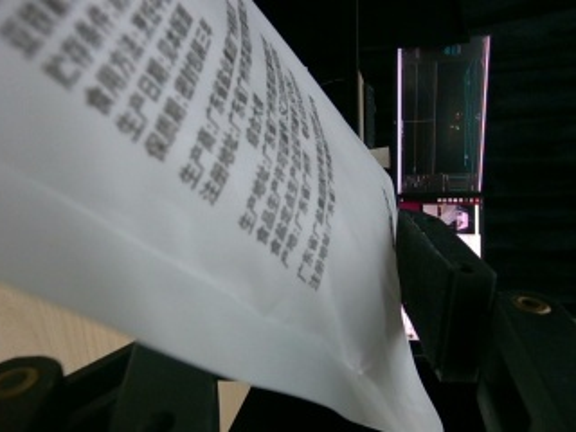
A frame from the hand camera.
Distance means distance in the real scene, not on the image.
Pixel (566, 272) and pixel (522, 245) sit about 1.3 ft from each other.
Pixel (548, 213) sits 9.5 ft from the camera.
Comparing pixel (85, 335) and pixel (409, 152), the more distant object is pixel (409, 152).
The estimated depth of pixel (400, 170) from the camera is 9.8 ft.
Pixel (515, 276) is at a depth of 9.9 ft.
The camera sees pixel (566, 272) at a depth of 9.7 ft.
